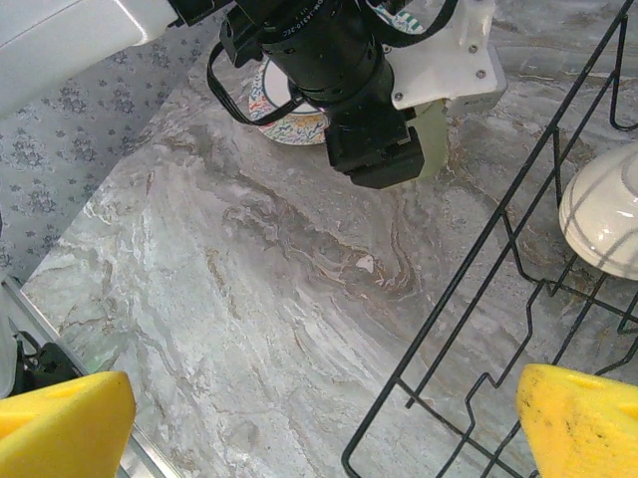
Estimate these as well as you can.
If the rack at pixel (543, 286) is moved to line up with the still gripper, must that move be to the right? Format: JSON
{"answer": false}

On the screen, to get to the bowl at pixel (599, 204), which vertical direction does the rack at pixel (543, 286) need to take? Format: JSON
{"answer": "up"}

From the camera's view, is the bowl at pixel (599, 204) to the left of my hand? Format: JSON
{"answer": false}

